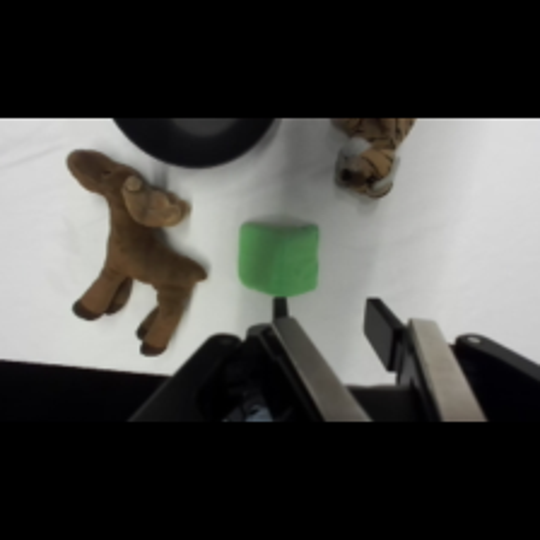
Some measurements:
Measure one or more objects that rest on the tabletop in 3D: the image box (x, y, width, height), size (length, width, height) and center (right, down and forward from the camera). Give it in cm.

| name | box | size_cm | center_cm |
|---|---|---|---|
| brown moose plush toy | [68, 152, 139, 205] | [21.8, 13.6, 6.4] | [-14.5, -1.1, 33.7] |
| green block | [239, 224, 82, 73] | [9.8, 8.4, 4.3] | [1.2, -1.2, 35.4] |

